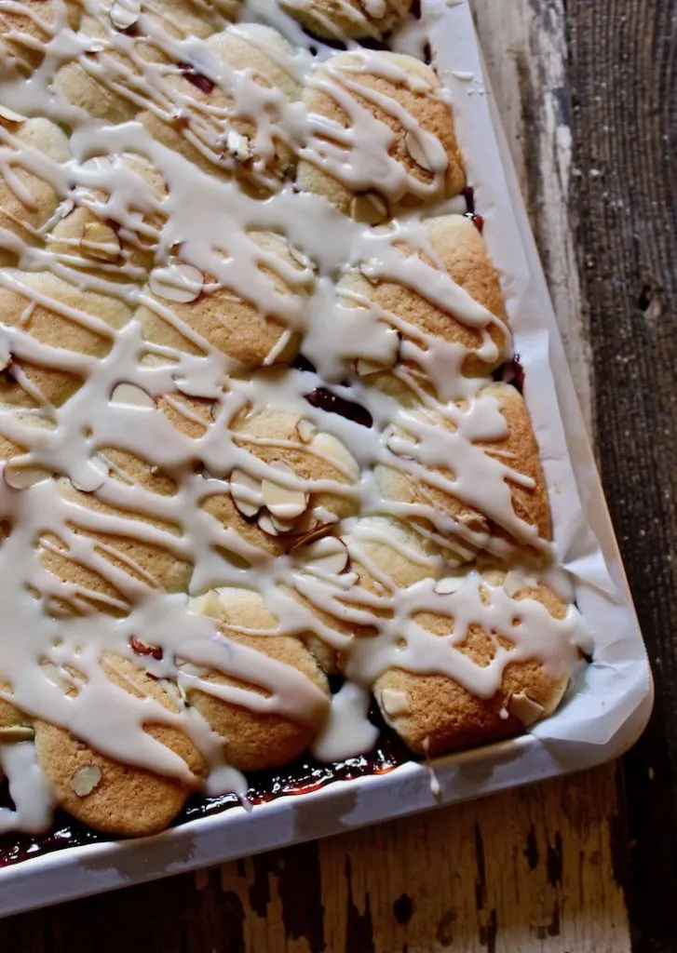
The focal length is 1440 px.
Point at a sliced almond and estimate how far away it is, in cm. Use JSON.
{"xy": [283, 495], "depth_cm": 39.9}
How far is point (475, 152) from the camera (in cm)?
42.2
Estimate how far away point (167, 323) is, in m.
0.410
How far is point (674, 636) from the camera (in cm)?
46.0
